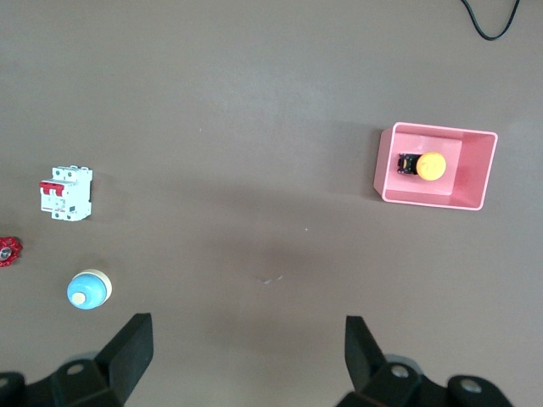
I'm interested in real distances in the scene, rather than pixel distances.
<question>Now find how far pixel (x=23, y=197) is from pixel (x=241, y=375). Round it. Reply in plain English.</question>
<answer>The distance separating pixel (x=241, y=375) and pixel (x=23, y=197) is roughly 47 centimeters.</answer>
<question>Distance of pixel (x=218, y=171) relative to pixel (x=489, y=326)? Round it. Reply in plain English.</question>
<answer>Pixel (x=489, y=326) and pixel (x=218, y=171) are 54 centimeters apart.</answer>
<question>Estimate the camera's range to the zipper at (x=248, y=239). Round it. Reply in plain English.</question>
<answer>I can't see the zipper here.</answer>
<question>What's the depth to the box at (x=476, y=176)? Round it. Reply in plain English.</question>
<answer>The camera is separated from the box at (x=476, y=176) by 47 centimeters.</answer>
